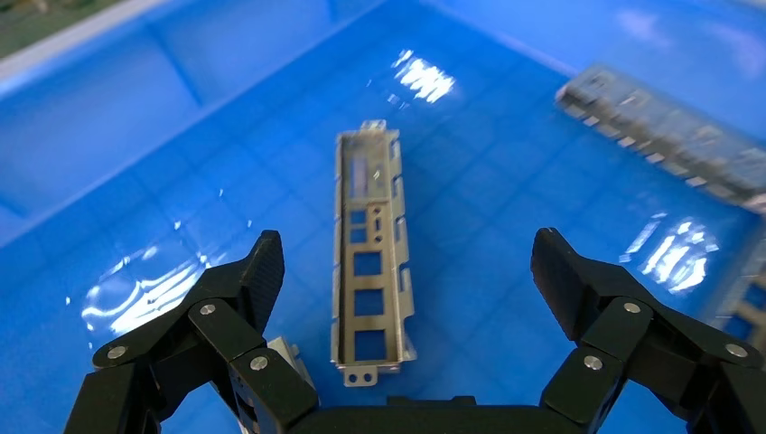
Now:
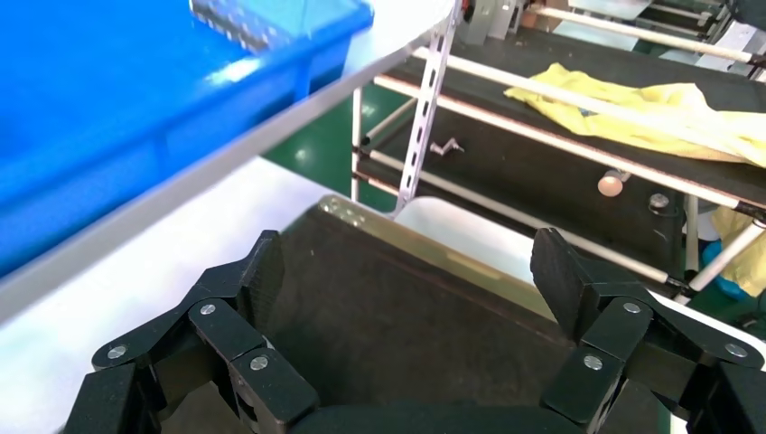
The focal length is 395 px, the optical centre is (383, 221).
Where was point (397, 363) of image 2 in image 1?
out of view
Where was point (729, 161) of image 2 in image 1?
out of view
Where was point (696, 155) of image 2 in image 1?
out of view
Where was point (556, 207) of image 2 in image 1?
out of view
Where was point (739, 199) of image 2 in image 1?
out of view
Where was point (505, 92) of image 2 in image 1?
out of view
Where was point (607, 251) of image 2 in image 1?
out of view
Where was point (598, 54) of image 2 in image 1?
out of view
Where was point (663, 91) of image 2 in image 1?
out of view
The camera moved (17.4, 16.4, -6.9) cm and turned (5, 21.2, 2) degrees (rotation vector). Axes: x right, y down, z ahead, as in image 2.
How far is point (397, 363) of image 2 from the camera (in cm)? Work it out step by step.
Same point in image 1: out of view, so can't triangulate
Estimated depth ≈ 44.1 cm
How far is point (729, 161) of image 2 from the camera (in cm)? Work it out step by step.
Same point in image 1: out of view, so can't triangulate
Estimated depth ≈ 91.4 cm
